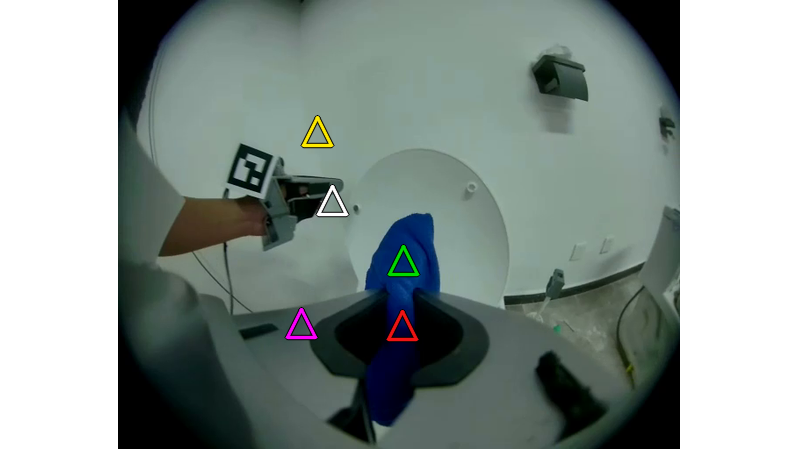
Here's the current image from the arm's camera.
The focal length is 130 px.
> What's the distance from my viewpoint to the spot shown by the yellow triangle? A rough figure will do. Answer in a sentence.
The spot shown by the yellow triangle is at a depth of 56 cm.
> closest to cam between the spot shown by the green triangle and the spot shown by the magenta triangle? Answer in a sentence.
Of the two, the spot shown by the green triangle and the spot shown by the magenta triangle, the one nearest the camera is the spot shown by the magenta triangle.
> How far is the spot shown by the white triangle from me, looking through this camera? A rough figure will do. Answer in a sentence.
The z-distance from the camera to the spot shown by the white triangle is 72 cm.
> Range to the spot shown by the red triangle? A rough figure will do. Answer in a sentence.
The spot shown by the red triangle is at a depth of 9 cm.
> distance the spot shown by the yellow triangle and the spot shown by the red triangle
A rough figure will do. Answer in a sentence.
Between the spot shown by the yellow triangle and the spot shown by the red triangle, the distance is 87 cm.
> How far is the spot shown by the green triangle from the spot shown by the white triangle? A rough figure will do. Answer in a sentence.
The Euclidean distance from the spot shown by the green triangle to the spot shown by the white triangle measures 75 cm.
